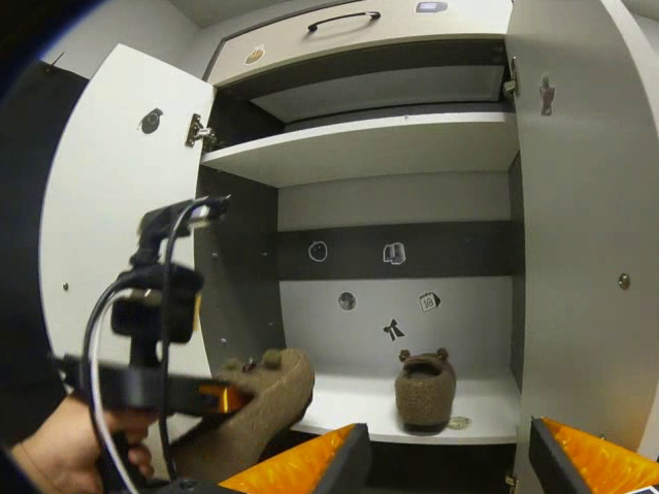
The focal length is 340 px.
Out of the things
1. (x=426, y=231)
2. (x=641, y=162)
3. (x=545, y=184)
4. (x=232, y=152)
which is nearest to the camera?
(x=641, y=162)

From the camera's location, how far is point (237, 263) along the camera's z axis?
2.011ft

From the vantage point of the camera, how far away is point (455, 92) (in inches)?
21.09

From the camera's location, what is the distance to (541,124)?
21.8 centimetres

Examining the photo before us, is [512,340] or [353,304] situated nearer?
[512,340]

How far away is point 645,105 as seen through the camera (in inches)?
2.82

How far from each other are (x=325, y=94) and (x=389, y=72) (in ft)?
0.471

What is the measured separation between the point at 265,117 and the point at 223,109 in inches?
5.76

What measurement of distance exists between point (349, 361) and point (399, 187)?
1.446 ft

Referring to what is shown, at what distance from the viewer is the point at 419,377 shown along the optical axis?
41.6 centimetres

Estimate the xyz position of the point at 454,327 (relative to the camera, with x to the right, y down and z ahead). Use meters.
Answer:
(0.245, 0.184, 0.607)

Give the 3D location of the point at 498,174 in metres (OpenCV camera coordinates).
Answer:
(0.328, -0.175, 0.589)

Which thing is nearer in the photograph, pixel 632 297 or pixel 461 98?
pixel 632 297

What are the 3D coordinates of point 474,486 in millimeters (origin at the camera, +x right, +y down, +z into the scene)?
(209, 471, 388)

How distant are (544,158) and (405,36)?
11.68 inches

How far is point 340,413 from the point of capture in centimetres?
43.9

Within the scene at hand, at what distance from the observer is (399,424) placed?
0.383 metres

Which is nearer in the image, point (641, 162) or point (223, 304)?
point (641, 162)

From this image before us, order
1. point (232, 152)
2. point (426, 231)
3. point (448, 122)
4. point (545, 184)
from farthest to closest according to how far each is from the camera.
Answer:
point (426, 231) → point (232, 152) → point (448, 122) → point (545, 184)

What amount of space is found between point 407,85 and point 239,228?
42.4 centimetres

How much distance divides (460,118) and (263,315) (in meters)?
0.550

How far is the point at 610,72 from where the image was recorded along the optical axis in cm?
9.2

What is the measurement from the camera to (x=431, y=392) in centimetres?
36.4
